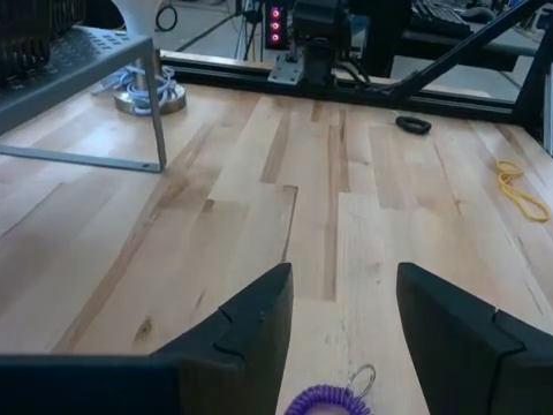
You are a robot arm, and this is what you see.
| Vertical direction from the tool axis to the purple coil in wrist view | down |
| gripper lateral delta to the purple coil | left by 5 millimetres |
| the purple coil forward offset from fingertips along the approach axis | 67 millimetres |
